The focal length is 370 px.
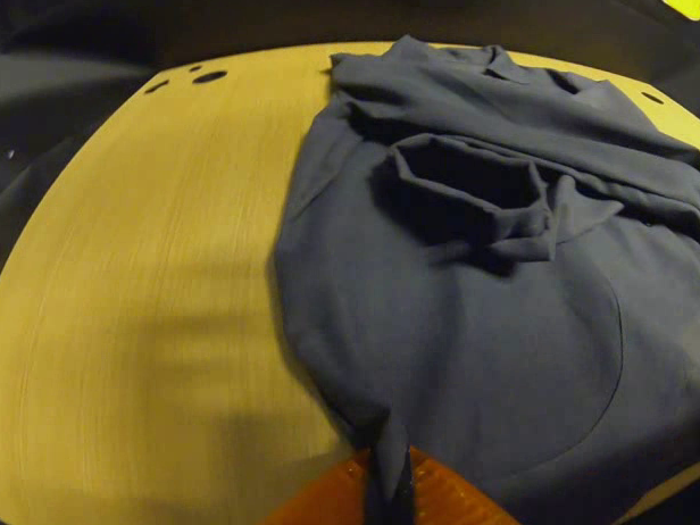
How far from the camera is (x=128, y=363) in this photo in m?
0.180

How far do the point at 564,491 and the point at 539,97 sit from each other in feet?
1.171

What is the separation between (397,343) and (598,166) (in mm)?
238

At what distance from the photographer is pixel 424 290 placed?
0.192 m

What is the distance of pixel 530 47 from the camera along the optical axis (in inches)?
21.42

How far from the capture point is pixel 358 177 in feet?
0.856

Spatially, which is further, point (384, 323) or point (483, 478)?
point (384, 323)

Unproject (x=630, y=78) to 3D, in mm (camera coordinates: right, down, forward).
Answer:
(638, -532, 568)

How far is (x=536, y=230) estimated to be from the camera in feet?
0.616

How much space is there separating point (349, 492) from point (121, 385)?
0.154 m

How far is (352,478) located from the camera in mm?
104

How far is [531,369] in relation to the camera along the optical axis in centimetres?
15.4

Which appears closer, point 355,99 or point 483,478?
point 483,478

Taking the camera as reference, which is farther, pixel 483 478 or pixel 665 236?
pixel 665 236

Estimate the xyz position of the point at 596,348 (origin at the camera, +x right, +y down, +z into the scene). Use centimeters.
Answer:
(12.9, 4.9, 15.5)

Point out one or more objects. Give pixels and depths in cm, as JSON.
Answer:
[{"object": "garment", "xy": [483, 310], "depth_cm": 17.8}]

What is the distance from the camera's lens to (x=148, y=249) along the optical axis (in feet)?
0.790

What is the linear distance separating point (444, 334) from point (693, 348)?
0.166m
